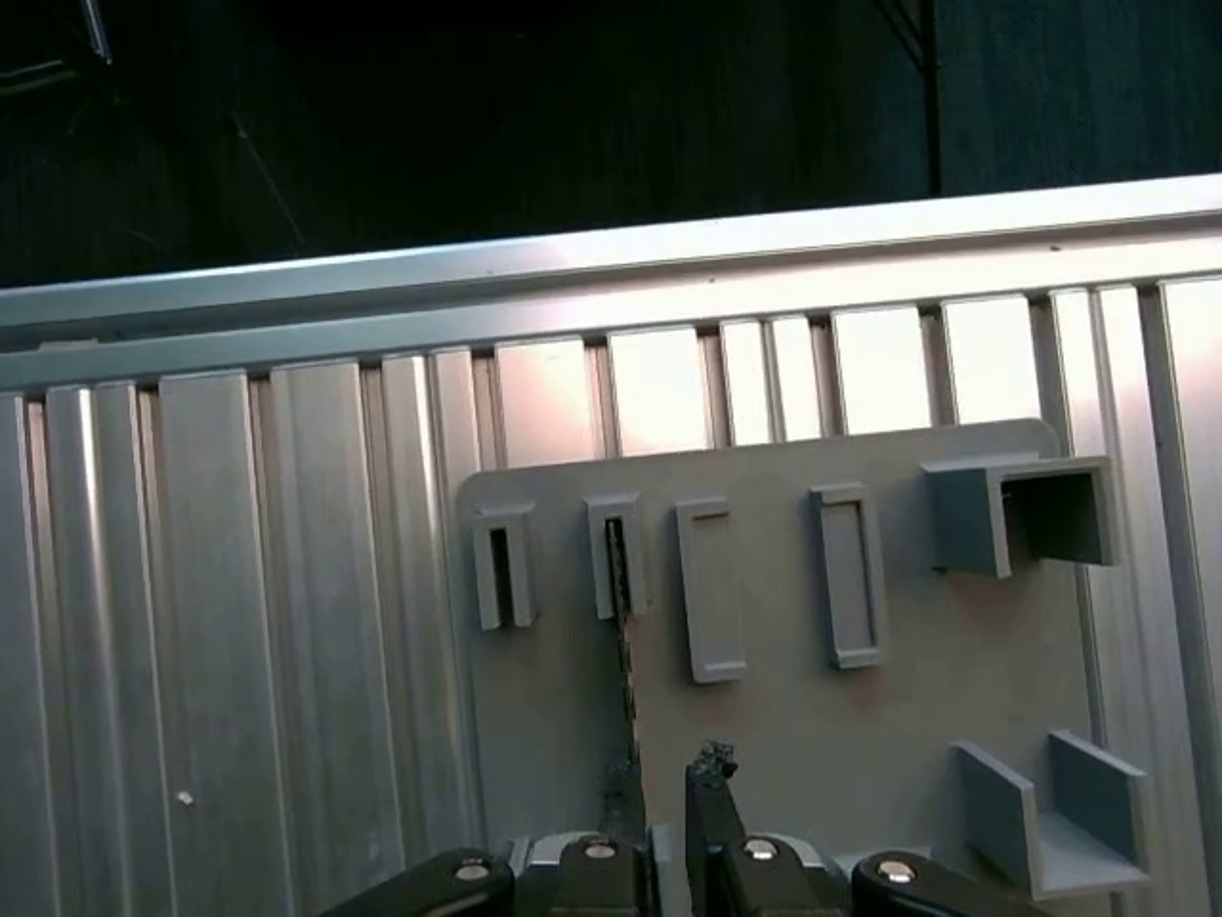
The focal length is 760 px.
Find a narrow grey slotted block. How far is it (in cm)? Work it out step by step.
Pixel: (846, 516)
Edges: (843, 486), (856, 667)
Size in pixels = √((856 - 843)² + (667 - 486)²) = 181 px
Actual size ≈ 5.9 cm
Depth = focal length · actual size / size in pixels = 760 · 5.9 / 181 = 24.8 cm
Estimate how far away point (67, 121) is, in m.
1.084
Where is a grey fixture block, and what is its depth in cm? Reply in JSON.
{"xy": [1041, 507], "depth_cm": 24.9}
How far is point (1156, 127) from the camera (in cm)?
110.6
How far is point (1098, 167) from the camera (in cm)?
109.8
